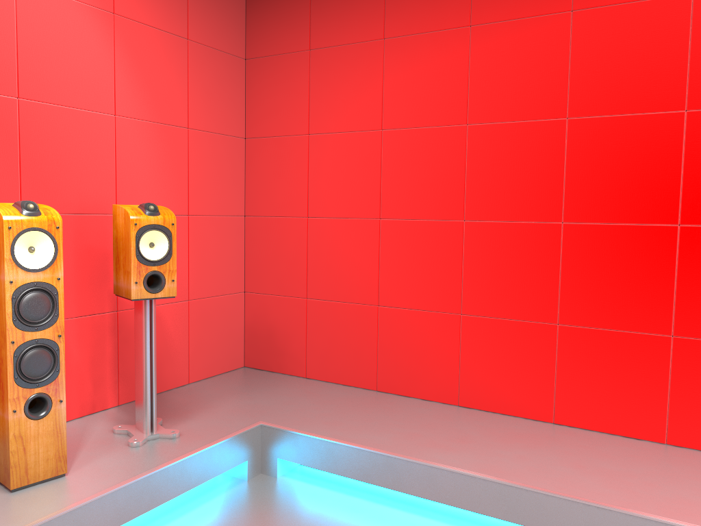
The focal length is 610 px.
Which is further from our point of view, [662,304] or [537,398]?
[537,398]

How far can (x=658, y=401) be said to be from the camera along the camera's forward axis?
2.78 metres

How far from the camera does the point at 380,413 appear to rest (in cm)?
314

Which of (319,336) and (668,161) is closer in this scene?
(668,161)

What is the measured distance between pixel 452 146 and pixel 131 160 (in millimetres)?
1684

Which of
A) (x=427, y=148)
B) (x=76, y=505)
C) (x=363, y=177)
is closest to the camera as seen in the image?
(x=76, y=505)

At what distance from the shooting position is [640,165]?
2.76m

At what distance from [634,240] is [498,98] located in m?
0.96

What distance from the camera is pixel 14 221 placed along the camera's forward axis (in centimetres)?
213

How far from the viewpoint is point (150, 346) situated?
2.73 m

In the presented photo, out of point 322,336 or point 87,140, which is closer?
point 87,140

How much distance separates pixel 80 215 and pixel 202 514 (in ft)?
4.94

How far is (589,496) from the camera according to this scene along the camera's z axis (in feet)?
7.34

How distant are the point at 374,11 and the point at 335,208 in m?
1.13

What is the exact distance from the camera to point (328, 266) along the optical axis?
12.0 feet

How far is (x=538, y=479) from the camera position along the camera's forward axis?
2377mm

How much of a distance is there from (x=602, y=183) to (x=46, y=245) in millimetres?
2400

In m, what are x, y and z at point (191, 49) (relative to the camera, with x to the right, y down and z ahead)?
(-0.91, -1.22, 3.48)

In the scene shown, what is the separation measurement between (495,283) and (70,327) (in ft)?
6.94

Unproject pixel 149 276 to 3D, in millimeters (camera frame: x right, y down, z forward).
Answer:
(-870, 58, 2630)

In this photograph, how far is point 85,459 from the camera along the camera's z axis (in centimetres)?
250

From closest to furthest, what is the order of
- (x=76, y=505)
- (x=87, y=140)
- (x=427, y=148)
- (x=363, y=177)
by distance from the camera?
(x=76, y=505), (x=87, y=140), (x=427, y=148), (x=363, y=177)

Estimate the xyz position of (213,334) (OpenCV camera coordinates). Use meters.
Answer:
(-0.85, 0.44, 3.77)
